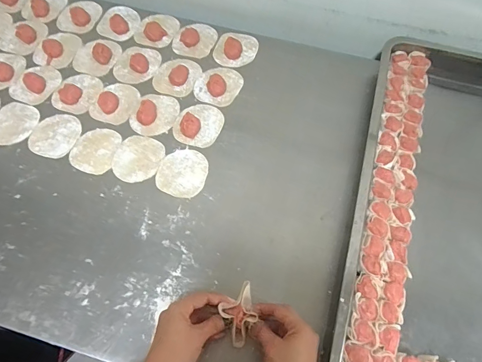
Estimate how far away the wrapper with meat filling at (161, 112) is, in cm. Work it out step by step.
Edges: (131, 115), (178, 115)
True size: about 8.2 cm
Size in the image = 178 - 131 = 47 px
Focal length: about 350 px
Distance from the camera = focal length * true size / size in the image = 350 * 8.2 / 47 = 61.1 cm
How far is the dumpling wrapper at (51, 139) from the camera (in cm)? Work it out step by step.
Edges: (29, 136), (80, 136)
True size: about 8.6 cm
Size in the image = 80 - 29 = 51 px
Distance from the camera = focal length * true size / size in the image = 350 * 8.6 / 51 = 59.0 cm
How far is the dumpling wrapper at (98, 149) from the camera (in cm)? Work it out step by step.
Edges: (106, 128), (87, 173)
True size: about 8.1 cm
Size in the image = sqrt((106 - 87)^2 + (173 - 128)^2) = 49 px
Distance from the camera = focal length * true size / size in the image = 350 * 8.1 / 49 = 57.9 cm
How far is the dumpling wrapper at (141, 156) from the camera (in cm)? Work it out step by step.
Edges: (113, 156), (164, 156)
True size: about 8.3 cm
Size in the image = 164 - 113 = 51 px
Distance from the camera = focal length * true size / size in the image = 350 * 8.3 / 51 = 57.0 cm
